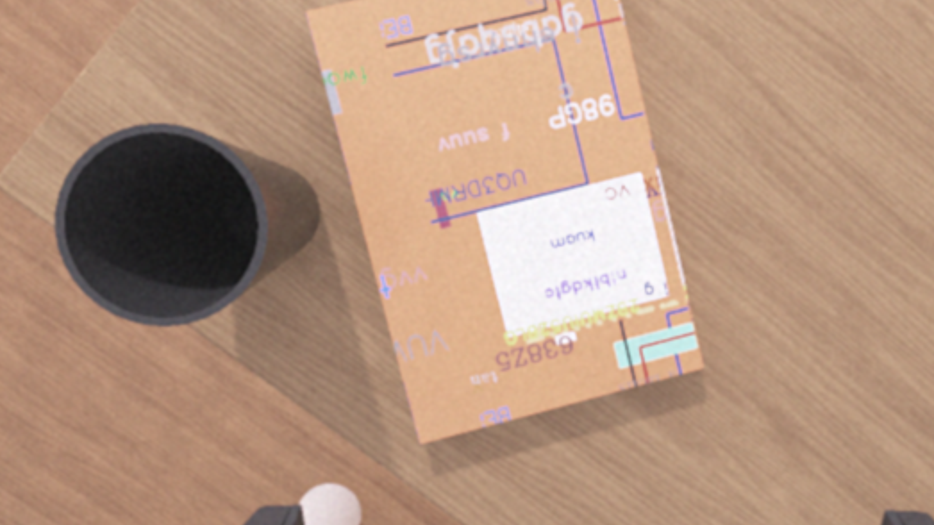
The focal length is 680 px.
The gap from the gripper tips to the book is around 23.1 cm.
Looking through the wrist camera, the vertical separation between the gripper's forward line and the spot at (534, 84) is 2.3 cm up.
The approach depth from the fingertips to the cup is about 18.4 cm.
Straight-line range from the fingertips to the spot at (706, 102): 27.8 cm.
